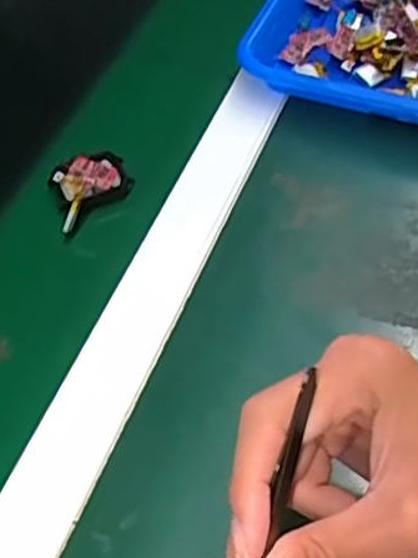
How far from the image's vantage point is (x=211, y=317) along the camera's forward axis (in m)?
0.408

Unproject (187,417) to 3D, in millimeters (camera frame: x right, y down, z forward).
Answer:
(-11, 71, 369)

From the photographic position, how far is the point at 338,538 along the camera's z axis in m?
0.236

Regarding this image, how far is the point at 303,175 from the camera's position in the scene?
0.477 m

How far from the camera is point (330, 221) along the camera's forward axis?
44.8 cm

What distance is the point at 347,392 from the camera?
244mm

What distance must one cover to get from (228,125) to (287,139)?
0.048 m

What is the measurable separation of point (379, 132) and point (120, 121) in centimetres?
23.7

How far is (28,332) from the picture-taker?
1.400ft

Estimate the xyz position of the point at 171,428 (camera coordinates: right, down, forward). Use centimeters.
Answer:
(-1.9, 7.6, 36.6)

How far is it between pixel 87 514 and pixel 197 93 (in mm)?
343

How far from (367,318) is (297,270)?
0.054m

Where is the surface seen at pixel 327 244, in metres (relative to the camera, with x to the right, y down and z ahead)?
(0.072, -0.020, 0.439)

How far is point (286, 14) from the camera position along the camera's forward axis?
566 mm

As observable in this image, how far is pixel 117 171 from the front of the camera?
0.486 meters

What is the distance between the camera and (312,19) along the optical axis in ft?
1.874
